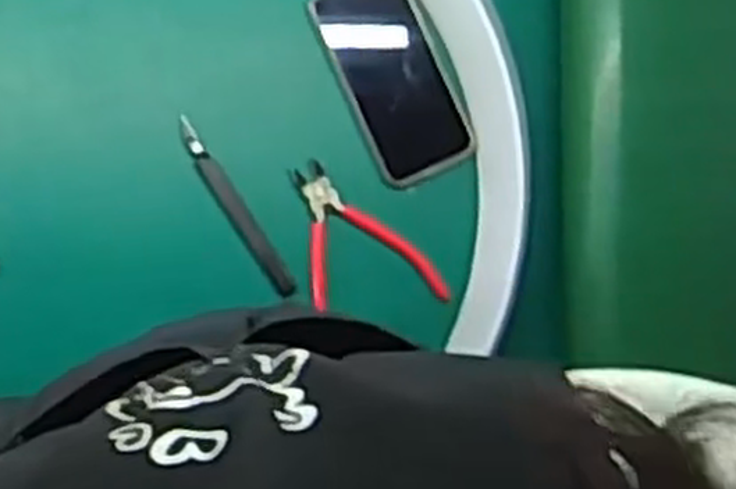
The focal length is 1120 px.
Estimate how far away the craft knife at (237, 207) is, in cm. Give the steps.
Edges: (179, 121), (293, 297)
Real size parallel to the image plane ~ 15.9 cm
Apparent size = sqrt((293 - 179)**2 + (297 - 121)**2) = 210 px
Depth = focal length * real size / apparent size = 1120 * 15.9 / 210 = 84.8 cm
